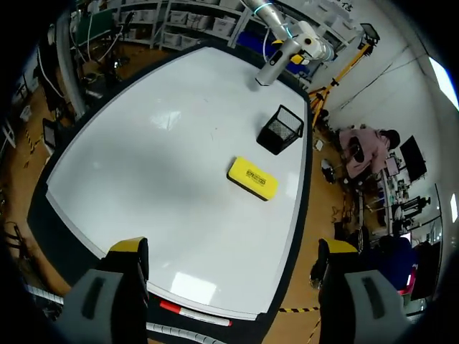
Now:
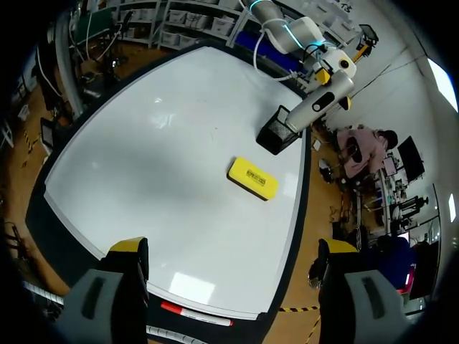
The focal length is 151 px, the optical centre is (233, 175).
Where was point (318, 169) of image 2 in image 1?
[320, 169]
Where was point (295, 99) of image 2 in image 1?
[296, 98]
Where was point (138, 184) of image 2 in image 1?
[139, 184]
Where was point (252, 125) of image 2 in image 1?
[252, 125]
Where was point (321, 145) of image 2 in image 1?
[323, 145]
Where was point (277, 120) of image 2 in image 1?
[277, 120]
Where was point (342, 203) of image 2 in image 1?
[344, 203]
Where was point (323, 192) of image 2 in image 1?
[325, 192]
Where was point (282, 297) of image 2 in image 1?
[282, 297]
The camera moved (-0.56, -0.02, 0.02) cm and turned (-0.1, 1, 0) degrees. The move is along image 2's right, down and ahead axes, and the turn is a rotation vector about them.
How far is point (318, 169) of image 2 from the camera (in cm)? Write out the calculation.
In image 1: (320, 169)
Lens distortion: too large to triangulate
Estimated depth ~ 175.9 cm
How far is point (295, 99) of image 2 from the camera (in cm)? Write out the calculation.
In image 1: (296, 98)
Lens distortion: too large to triangulate
Estimated depth ~ 60.9 cm
